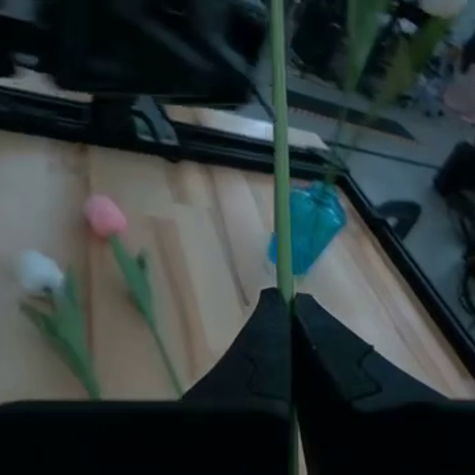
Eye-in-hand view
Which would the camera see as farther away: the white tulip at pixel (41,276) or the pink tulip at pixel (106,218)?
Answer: Probably the pink tulip.
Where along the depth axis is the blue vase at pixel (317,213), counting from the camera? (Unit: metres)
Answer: About 0.442 m from the camera.
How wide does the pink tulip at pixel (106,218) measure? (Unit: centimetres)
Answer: Best guess: 3.1 cm.
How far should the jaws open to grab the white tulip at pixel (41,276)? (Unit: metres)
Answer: Something like 0.034 m.
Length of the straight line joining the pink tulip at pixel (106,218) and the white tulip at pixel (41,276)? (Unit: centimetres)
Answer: Looks like 9.1 cm.
